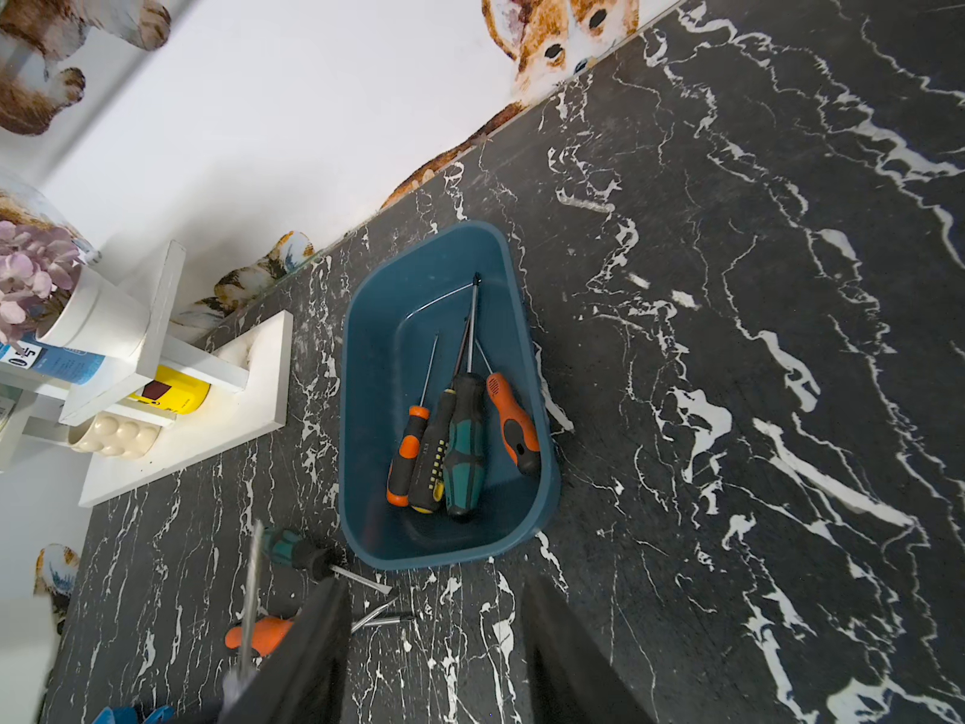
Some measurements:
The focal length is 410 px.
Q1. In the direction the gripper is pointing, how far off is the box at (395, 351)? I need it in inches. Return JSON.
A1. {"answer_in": 12.5}

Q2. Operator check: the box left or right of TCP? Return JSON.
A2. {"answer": "left"}

